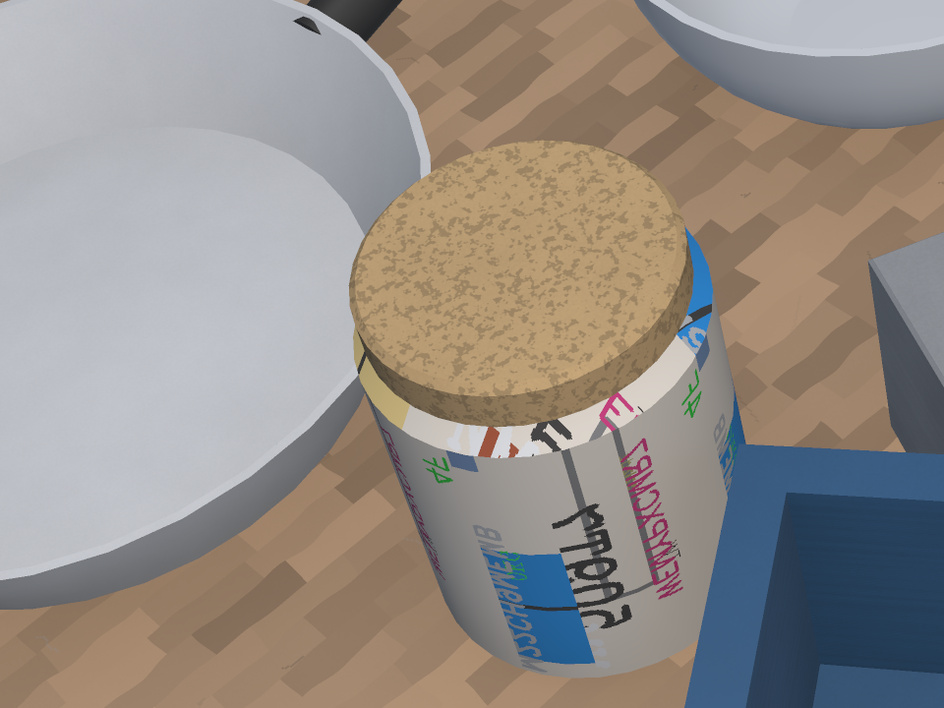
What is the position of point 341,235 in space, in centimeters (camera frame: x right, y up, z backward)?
(-4.0, 3.6, -76.2)

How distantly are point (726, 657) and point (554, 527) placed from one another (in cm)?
6.0

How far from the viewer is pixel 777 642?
1.871 feet

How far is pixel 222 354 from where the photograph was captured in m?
0.740

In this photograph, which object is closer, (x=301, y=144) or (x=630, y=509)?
(x=630, y=509)

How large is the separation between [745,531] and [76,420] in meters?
0.246

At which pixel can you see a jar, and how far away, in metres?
(552, 401), 0.559 metres

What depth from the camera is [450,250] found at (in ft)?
1.925

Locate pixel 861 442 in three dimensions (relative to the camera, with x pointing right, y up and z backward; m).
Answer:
(0.106, -0.024, -0.673)

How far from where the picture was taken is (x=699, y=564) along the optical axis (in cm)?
61.7

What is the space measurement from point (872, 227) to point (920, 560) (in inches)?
6.51

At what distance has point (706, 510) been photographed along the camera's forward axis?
23.93 inches

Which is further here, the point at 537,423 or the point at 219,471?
the point at 219,471

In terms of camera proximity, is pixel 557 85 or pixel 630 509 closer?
pixel 630 509

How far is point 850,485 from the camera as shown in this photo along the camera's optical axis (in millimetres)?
571

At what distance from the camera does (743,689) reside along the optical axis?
0.541 metres

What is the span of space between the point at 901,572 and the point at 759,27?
247 mm

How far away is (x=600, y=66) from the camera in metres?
0.793
